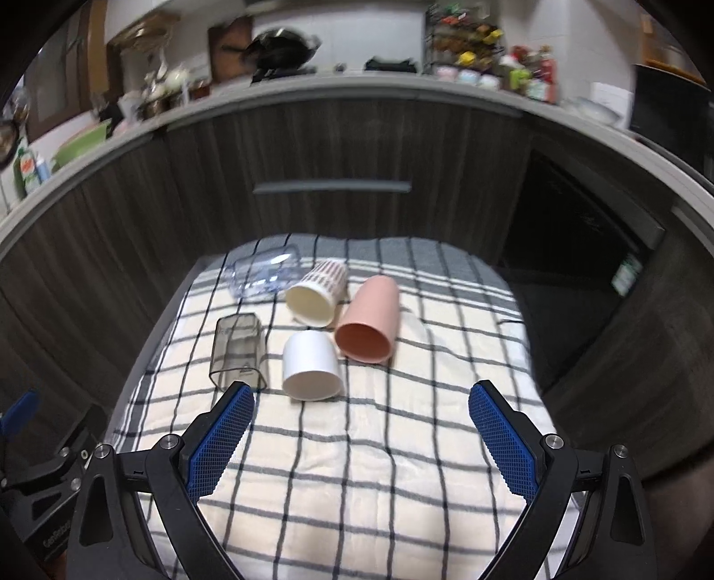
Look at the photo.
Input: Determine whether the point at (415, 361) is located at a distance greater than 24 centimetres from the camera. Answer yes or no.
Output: Yes.
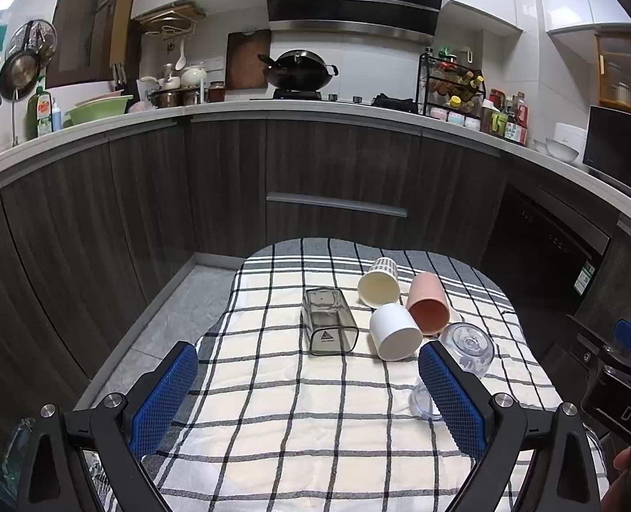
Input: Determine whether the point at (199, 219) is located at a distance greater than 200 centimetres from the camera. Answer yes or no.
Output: No.
